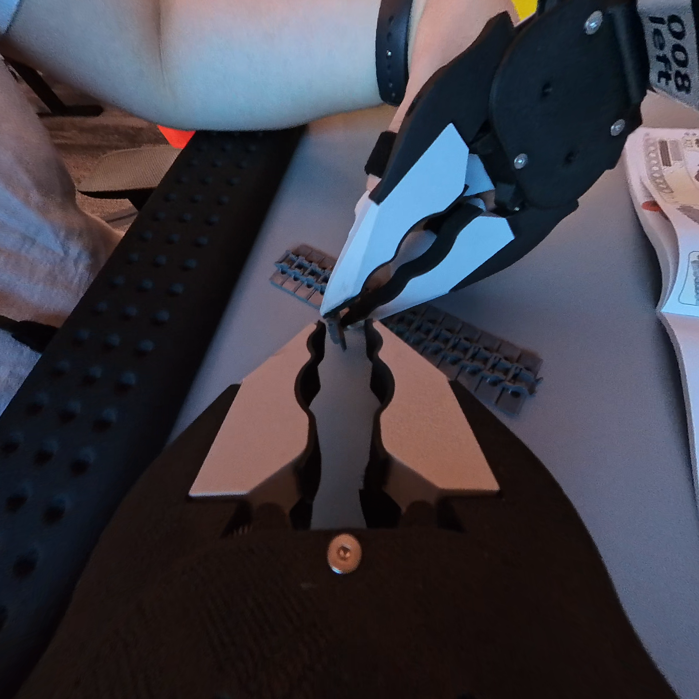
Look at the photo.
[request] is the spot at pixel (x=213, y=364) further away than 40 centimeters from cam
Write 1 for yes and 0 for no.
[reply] 0
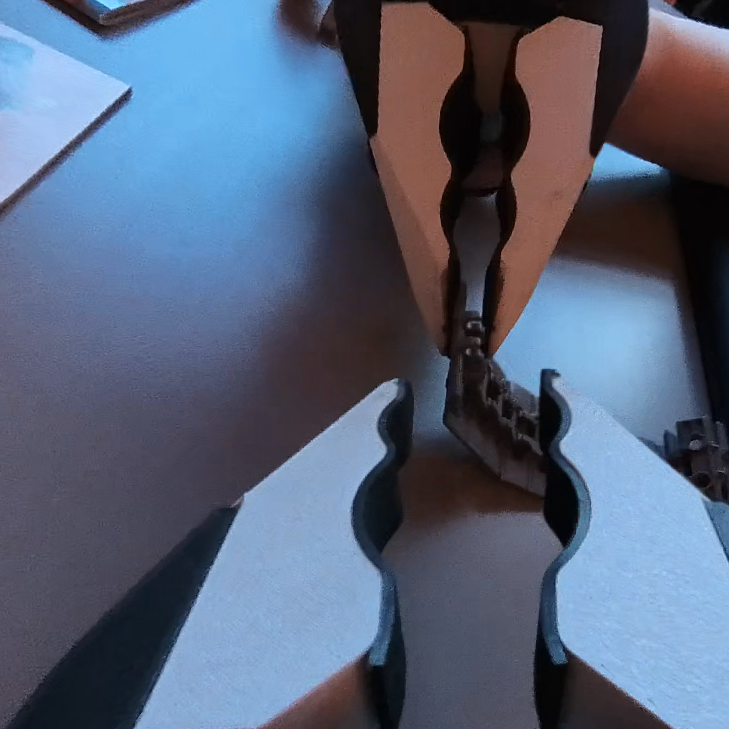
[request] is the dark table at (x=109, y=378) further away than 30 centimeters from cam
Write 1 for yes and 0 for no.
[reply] 0
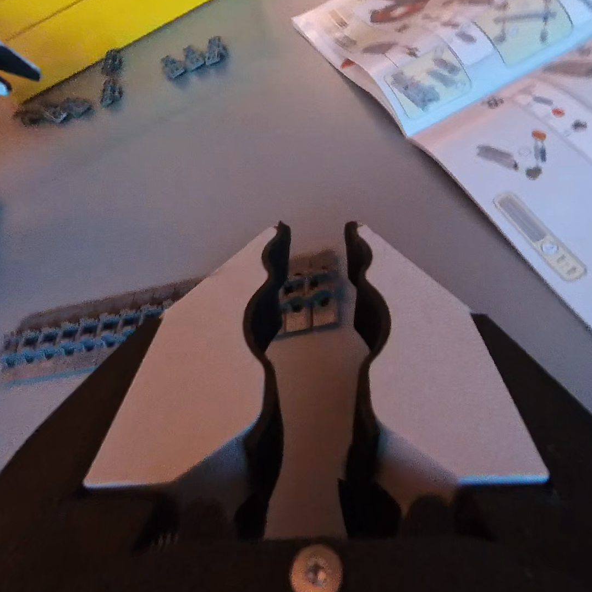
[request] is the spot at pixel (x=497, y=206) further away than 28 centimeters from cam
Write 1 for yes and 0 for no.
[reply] 0
